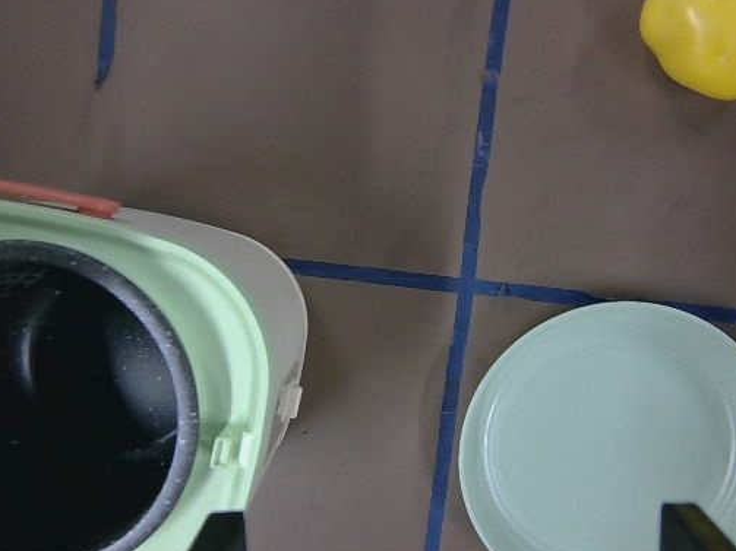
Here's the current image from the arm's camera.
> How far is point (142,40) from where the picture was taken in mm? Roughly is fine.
The distance from the camera to point (142,40) is 436 mm.
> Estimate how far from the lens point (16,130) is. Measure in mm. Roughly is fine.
Point (16,130) sits 448 mm from the camera.
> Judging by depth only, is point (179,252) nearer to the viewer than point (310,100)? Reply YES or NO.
YES
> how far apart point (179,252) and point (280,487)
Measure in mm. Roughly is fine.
As the crow flies, point (179,252) to point (280,487) is 237 mm.
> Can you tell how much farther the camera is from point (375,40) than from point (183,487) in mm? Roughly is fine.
The range offset of point (375,40) beyond point (183,487) is 156 mm.
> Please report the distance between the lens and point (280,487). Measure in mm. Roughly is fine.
The scene depth at point (280,487) is 460 mm.
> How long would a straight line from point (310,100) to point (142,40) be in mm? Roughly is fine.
The direct distance between point (310,100) and point (142,40) works out to 113 mm.
